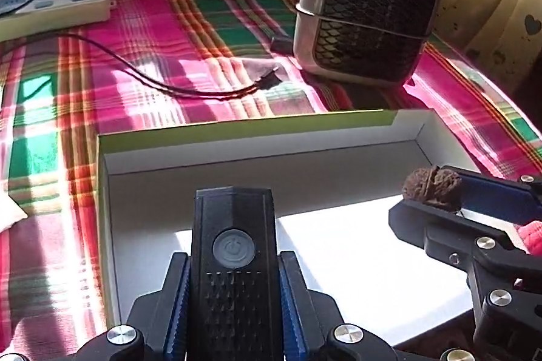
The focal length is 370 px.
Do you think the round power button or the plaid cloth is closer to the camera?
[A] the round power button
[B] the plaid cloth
A
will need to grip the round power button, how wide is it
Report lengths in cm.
1.2 cm
